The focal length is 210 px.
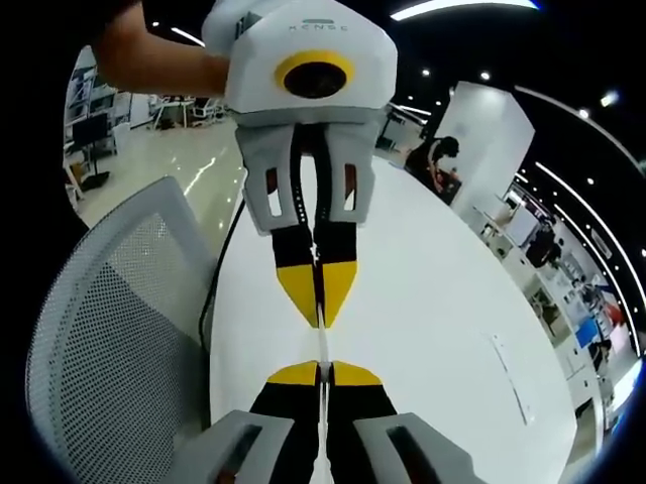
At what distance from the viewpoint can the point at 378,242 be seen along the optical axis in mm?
521

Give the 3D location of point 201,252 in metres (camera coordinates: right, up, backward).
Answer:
(-0.203, 0.008, -0.313)

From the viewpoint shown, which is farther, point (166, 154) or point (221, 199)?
point (166, 154)

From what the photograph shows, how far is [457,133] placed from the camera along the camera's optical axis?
1.966 m

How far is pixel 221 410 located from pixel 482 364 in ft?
1.551

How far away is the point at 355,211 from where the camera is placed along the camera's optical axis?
0.125m

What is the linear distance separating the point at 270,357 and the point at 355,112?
257 millimetres

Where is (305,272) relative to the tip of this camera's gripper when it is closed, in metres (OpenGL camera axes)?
(-0.023, 0.046, -0.003)

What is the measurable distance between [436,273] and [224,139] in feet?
13.996

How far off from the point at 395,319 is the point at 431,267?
0.257 meters

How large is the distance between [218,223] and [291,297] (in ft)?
5.899

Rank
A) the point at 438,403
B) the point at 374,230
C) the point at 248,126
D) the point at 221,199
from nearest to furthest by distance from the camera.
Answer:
the point at 248,126 < the point at 438,403 < the point at 374,230 < the point at 221,199

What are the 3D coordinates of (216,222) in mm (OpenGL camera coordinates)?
(-927, 302, -1665)

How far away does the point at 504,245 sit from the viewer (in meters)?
2.902

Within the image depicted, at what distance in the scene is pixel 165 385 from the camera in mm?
150

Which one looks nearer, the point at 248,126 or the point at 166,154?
the point at 248,126

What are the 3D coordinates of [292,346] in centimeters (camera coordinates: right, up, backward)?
(-4.0, -11.4, -25.5)

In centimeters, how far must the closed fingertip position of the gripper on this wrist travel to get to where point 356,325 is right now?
19.6

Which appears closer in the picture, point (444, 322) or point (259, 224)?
point (259, 224)

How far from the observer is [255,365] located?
0.219 metres

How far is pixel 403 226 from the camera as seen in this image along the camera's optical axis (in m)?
0.657

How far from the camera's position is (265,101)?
77mm

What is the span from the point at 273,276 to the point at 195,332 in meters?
0.151

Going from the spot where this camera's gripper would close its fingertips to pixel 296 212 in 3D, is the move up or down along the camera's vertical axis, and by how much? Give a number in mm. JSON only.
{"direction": "up", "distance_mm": 82}

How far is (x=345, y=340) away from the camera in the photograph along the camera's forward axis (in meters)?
0.286

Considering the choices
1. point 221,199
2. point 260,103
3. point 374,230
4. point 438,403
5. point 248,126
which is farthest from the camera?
point 221,199

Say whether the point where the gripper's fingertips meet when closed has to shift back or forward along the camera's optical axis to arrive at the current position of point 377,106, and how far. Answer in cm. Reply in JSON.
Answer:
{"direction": "back", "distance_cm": 4.5}
